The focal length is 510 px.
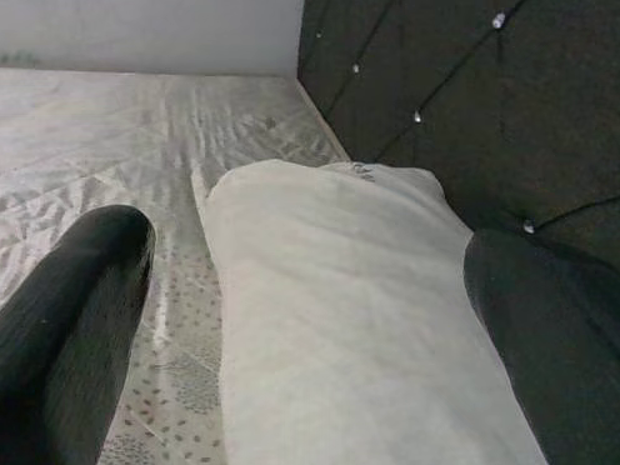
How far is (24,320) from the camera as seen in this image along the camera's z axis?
0.06 metres

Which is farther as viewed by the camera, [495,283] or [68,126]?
[68,126]

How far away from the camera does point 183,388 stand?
0.56 meters

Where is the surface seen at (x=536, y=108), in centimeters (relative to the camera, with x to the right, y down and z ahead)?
(24.3, -13.4, 55.1)

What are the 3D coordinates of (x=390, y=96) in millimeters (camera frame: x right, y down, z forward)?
(136, -230, 853)

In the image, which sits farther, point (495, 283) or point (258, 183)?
point (258, 183)

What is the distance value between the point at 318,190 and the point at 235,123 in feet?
1.74

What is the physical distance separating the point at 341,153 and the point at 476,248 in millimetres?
951

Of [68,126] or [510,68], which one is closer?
[510,68]

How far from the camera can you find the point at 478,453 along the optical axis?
1.192ft

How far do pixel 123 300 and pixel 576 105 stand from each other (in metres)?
0.53

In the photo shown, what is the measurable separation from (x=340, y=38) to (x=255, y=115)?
25.1 cm

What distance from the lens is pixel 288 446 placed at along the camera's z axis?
1.267 feet

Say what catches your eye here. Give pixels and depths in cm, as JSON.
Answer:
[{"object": "pillow", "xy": [349, 333], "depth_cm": 44.1}]

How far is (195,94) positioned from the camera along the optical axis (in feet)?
3.89

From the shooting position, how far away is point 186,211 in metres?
0.81

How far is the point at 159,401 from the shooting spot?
541mm

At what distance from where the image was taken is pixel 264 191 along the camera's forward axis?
66.0 cm
